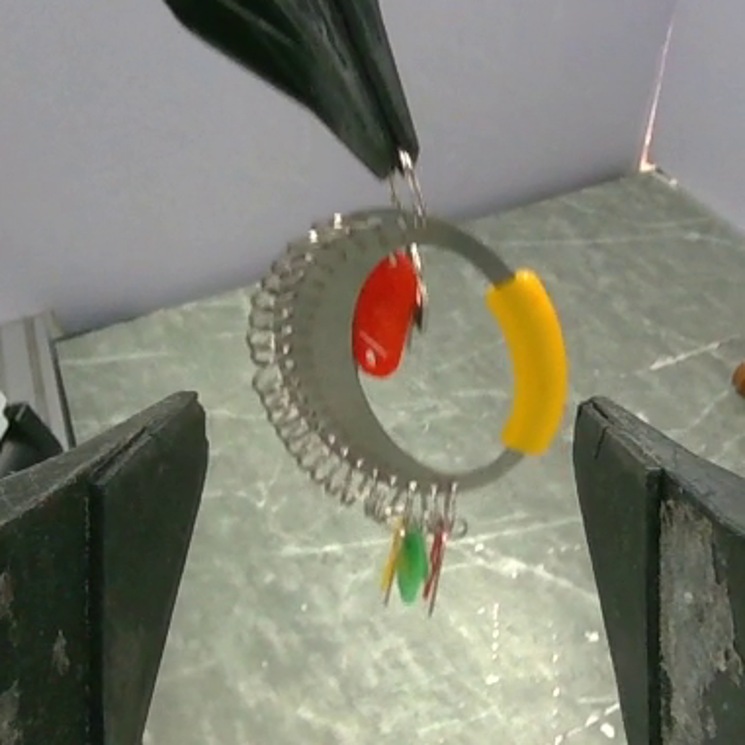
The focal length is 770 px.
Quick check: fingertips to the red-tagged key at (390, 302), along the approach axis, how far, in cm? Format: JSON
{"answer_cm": 6.0}
